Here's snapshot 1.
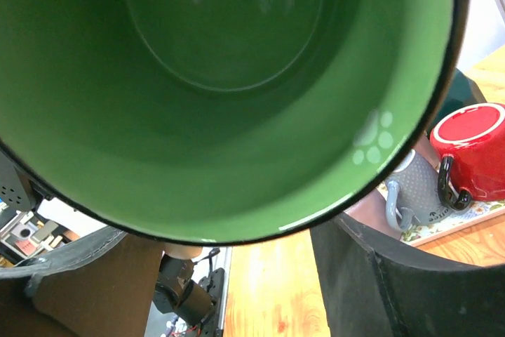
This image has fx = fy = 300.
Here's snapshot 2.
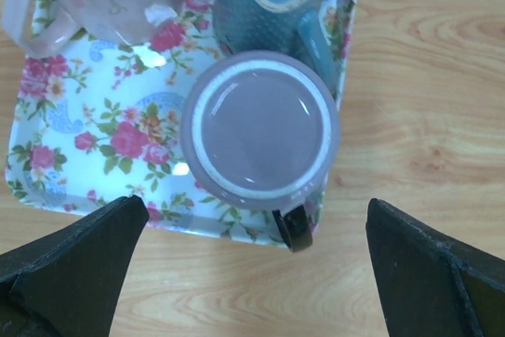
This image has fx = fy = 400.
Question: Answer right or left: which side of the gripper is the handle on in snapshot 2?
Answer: left

